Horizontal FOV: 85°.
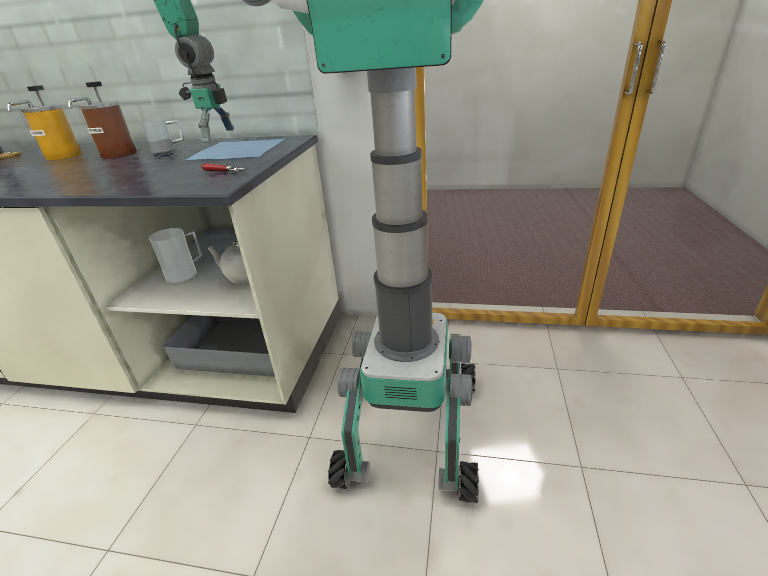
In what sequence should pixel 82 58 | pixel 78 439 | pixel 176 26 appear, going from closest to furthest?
1. pixel 176 26
2. pixel 78 439
3. pixel 82 58

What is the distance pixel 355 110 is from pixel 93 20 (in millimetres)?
1054

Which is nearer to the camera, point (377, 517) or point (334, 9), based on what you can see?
point (334, 9)

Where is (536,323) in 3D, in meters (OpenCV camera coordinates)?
(0.712, 0.166, 1.946)

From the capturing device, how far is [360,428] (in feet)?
4.906

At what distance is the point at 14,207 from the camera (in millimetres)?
1215

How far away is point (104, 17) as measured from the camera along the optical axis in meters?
1.574

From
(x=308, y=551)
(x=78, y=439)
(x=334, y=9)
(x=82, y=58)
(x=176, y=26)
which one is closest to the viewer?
(x=334, y=9)

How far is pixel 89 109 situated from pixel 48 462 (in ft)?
4.078

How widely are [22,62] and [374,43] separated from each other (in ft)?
5.974

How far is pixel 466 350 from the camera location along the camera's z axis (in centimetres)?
132.7

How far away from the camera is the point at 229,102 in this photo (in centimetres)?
165.6

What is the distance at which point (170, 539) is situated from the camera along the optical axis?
3.944ft

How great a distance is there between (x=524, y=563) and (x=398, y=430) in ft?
1.788

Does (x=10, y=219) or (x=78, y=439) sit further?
(x=78, y=439)

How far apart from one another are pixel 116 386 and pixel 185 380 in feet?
0.816

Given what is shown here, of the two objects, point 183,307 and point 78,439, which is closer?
point 183,307

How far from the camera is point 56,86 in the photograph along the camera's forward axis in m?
1.752

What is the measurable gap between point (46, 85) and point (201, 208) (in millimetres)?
779

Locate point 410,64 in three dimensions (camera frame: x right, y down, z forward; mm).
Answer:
(50, -420, 783)

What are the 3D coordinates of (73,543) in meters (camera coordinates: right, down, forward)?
(-0.903, 0.743, 1.212)

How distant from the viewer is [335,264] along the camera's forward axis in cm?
196.9

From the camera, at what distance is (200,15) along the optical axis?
1.511m
